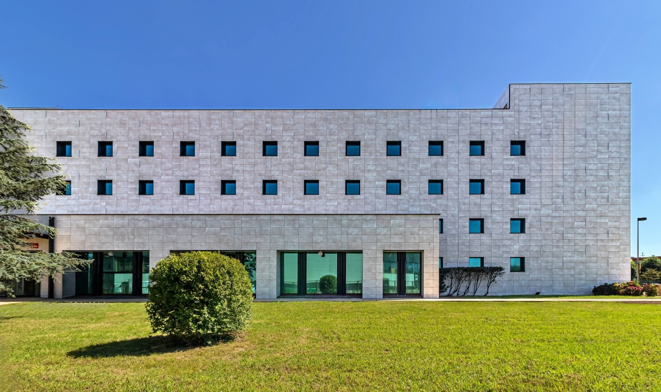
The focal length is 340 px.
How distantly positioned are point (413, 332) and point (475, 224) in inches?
596

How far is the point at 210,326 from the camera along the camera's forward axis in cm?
880

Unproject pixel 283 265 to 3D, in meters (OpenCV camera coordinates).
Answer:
(-2.93, 4.33, 20.94)

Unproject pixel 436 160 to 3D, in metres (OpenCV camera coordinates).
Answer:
(7.33, -2.46, 23.34)

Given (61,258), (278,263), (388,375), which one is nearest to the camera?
(388,375)

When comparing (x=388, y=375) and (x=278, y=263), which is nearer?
(x=388, y=375)

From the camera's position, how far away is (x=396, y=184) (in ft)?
76.5

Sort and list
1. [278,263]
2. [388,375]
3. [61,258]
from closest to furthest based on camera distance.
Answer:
[388,375] → [61,258] → [278,263]

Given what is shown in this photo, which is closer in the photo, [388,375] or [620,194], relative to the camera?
[388,375]

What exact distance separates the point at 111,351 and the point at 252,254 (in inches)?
472

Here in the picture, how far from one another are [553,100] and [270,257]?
2200 centimetres

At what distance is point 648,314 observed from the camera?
44.4 ft

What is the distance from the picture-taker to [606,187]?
76.1 ft

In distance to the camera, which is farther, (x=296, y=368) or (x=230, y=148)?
(x=230, y=148)

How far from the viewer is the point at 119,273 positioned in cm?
2117

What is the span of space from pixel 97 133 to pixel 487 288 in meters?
28.5

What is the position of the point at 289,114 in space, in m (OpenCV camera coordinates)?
(-2.84, -5.72, 23.53)

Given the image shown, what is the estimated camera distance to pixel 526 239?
23.1 m

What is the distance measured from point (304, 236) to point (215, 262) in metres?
10.7

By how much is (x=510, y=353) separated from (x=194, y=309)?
7.98m

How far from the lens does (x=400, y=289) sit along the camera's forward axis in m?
21.0

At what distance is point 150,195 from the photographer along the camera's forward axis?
899 inches

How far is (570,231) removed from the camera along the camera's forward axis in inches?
909
